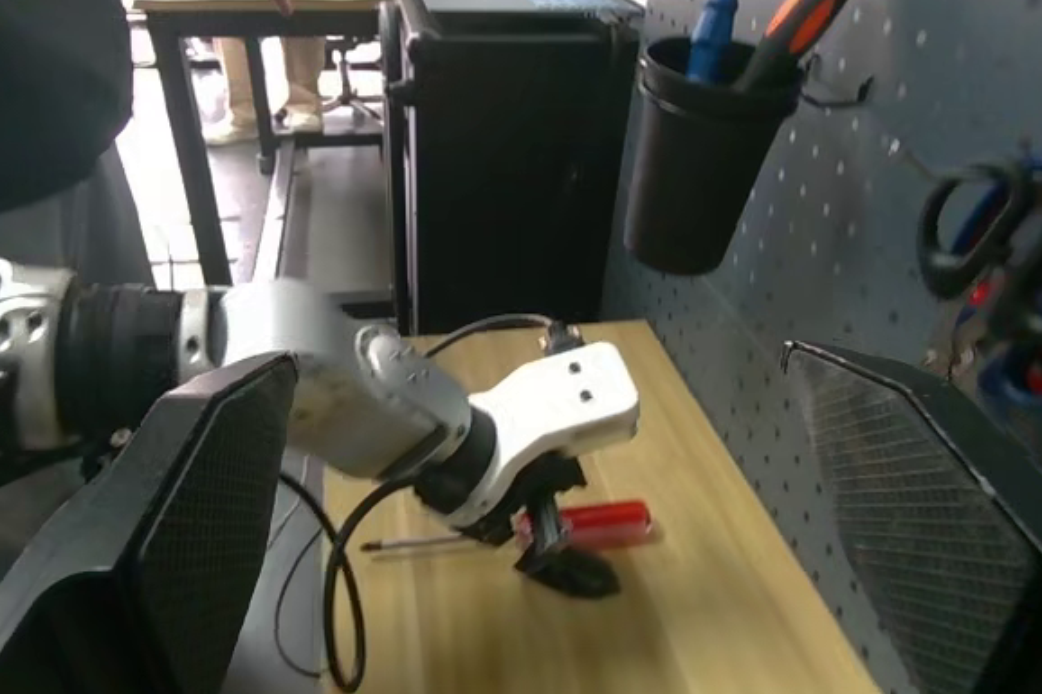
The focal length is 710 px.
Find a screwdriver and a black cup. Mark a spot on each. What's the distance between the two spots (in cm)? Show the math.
Screwdriver: pixel (804, 15), depth ≈ 34.3 cm
Black cup: pixel (705, 136), depth ≈ 36.9 cm
Gap across the image ≈ 6.7 cm
Depth gap = 36.9 - 34.3 = 2.6 cm
Total distance = √(gap across the image² + depth gap²) = √(6.7² + 2.6²) = 7.2 cm
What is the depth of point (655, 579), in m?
0.437
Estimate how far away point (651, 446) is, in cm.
53.6
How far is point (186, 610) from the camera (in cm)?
6.8
